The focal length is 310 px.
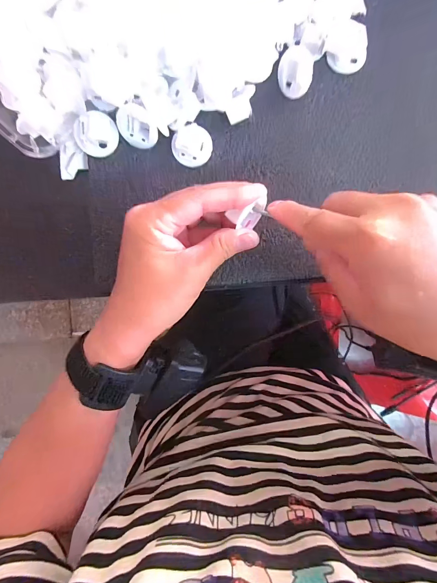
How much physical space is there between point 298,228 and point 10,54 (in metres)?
0.223

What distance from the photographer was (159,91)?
0.238m

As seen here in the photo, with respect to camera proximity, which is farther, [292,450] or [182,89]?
[292,450]

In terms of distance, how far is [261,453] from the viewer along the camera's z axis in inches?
10.51

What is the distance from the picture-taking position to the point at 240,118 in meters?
0.252

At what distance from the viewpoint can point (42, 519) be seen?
0.757 feet

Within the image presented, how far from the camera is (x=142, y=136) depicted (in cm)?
24.6

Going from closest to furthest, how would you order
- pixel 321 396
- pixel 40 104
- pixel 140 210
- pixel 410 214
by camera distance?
pixel 410 214
pixel 140 210
pixel 40 104
pixel 321 396

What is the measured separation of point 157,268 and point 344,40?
242mm

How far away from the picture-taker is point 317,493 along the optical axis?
0.224m

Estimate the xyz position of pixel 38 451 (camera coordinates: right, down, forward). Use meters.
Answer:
(-0.132, 0.118, 0.225)

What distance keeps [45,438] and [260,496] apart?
16.3cm

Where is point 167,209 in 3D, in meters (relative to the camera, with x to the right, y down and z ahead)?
(-0.032, -0.051, 0.191)

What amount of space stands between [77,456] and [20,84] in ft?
0.892

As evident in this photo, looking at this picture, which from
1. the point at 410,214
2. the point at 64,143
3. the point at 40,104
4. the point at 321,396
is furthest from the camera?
the point at 321,396

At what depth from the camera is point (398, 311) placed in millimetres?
159

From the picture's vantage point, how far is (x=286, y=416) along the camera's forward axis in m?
0.309

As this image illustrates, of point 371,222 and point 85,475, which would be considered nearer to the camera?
point 371,222

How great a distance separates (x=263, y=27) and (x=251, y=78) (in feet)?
0.134

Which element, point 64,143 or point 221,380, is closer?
point 64,143

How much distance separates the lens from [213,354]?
0.380 metres

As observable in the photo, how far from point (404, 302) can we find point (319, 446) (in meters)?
0.170

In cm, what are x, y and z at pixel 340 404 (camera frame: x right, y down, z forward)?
(13.9, 12.8, 34.9)
